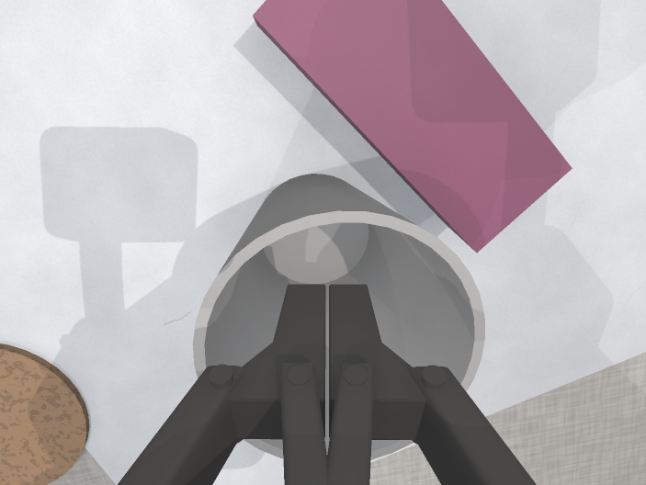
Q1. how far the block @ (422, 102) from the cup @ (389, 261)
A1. 0.064 m.

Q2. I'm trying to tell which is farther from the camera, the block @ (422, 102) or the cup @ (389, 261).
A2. The cup.

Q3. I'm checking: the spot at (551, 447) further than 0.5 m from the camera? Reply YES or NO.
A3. NO.

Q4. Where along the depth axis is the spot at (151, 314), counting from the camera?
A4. 0.227 m.

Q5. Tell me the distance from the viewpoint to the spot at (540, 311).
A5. 0.247 m.

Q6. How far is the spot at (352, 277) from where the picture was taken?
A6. 0.218 m.

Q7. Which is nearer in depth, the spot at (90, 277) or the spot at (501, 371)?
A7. The spot at (90, 277).

